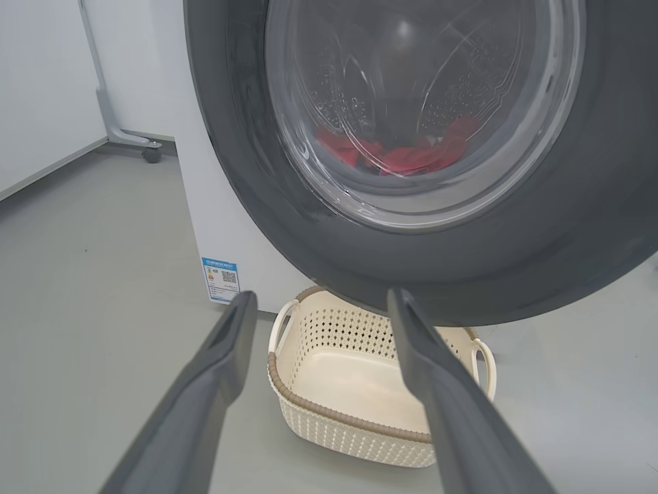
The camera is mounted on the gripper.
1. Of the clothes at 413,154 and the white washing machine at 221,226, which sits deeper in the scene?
white washing machine
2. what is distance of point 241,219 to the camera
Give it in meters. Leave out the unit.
0.536
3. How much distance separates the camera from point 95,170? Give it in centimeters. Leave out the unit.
103.4
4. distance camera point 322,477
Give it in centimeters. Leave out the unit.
42.8
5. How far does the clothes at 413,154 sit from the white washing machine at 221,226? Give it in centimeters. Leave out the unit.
31.9
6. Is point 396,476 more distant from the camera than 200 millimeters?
Yep.
